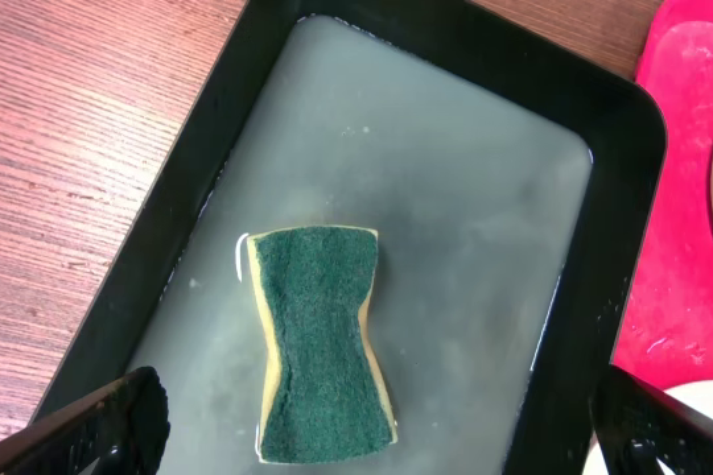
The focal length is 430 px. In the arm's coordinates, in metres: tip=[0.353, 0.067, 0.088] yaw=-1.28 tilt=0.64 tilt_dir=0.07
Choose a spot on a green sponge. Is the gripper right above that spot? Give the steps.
Green sponge: at (328, 417)
Where the gripper would land: (346, 354)
Error right in the picture ≈ -0.007 m
Error up in the picture ≈ -0.023 m
Picture right, in the arm's axes = (cos(yaw), sin(yaw)) = (cos(-1.28), sin(-1.28)) = (0.287, -0.958)
Picture up, in the arm's axes = (-sin(yaw), cos(yaw)) = (0.958, 0.287)
Move = error right × picture right + error up × picture up = -0.007 × (0.287, -0.958) + (-0.023) × (0.958, 0.287) = (-0.024, 0.000) m
Goal = tip + move = (0.353, 0.067) + (-0.024, 0.000) = (0.329, 0.067) m
Length of the move = √((-0.024)² + 0.000²) = 0.024 m
Lined up (within 0.02 m)? 0.024 ≥ 0.02, so no
